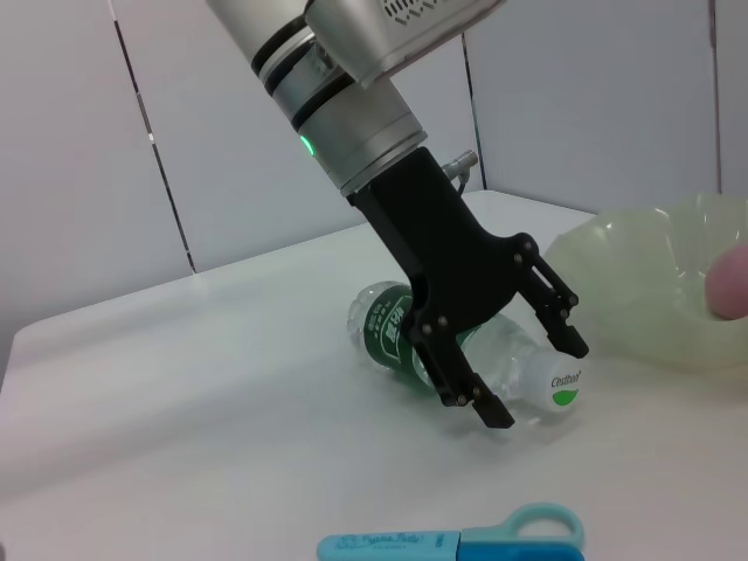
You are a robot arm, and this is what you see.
Can you estimate how wide the white cap seen at (552, 376) actually is, in inches? Approximately 1.2 inches
Estimate how far from the lens the white cap seen at (552, 376) is. [inches] Approximately 15.1 inches
